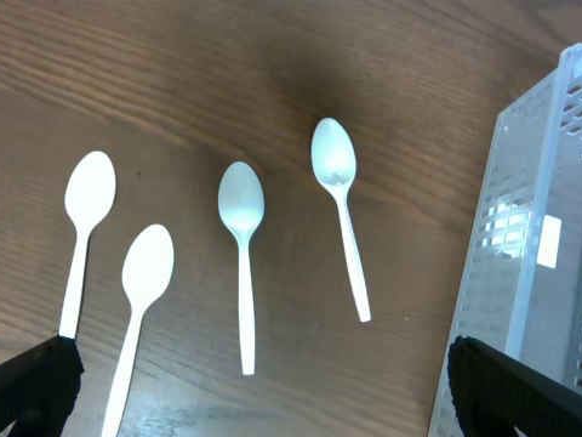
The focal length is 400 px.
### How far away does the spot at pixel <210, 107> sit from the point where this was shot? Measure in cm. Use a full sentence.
The spot at pixel <210, 107> is at a depth of 33.4 centimeters.

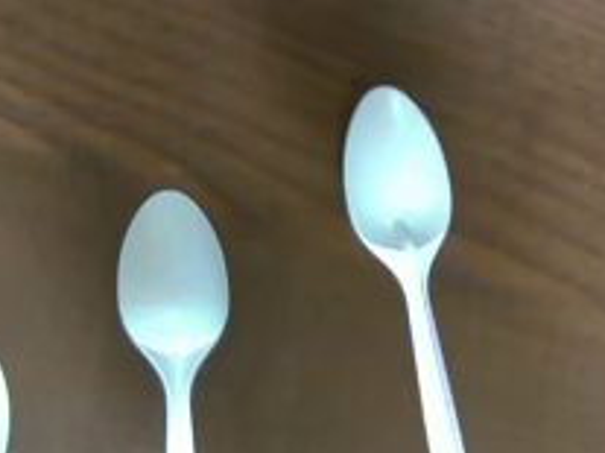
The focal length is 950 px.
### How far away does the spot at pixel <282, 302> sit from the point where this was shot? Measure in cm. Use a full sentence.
The spot at pixel <282, 302> is at a depth of 32.7 centimeters.

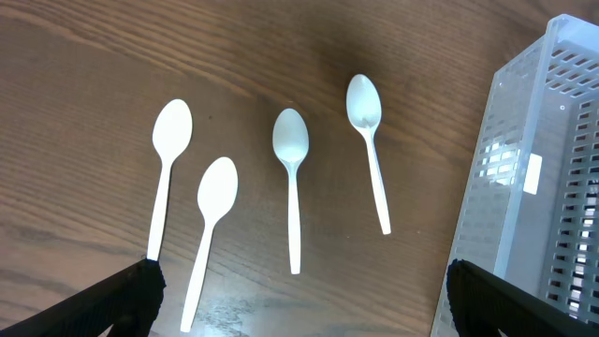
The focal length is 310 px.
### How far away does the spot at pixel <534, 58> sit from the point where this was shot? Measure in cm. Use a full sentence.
The spot at pixel <534, 58> is at a depth of 27.9 centimeters.

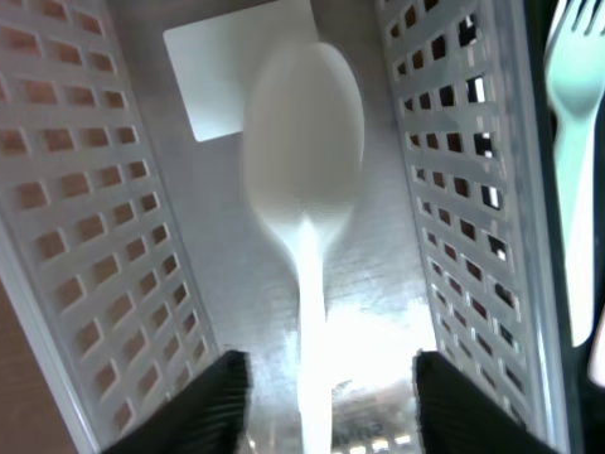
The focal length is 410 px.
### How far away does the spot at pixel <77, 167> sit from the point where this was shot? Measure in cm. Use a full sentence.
The spot at pixel <77, 167> is at a depth of 12.8 centimeters.

